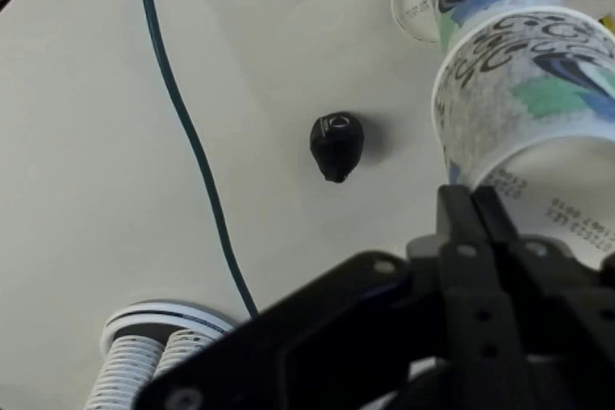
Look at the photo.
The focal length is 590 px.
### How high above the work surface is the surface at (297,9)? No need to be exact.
0.00 m

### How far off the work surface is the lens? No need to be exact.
0.50 m

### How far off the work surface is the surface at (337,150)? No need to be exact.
0.05 m

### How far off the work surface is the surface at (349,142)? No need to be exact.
0.04 m

